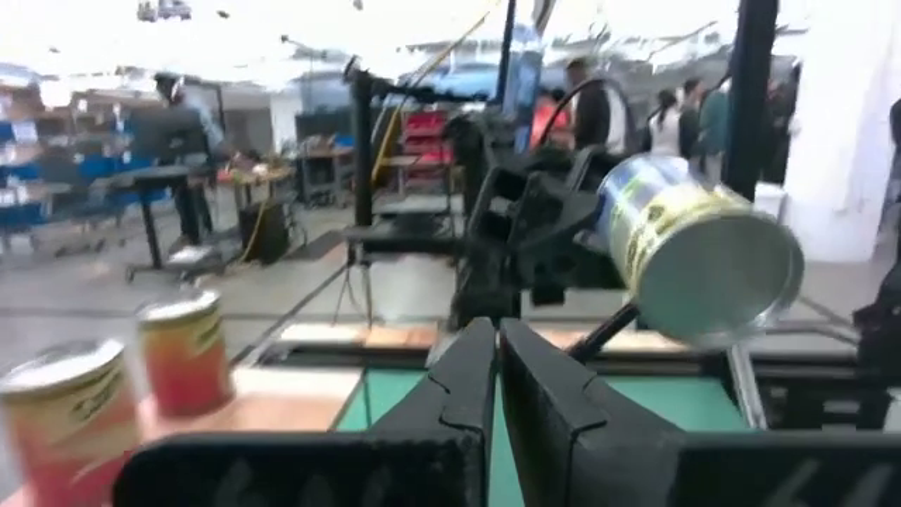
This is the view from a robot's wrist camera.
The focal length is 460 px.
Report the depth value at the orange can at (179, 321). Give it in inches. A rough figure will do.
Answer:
approximately 15 in
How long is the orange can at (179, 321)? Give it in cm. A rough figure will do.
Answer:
approximately 10 cm
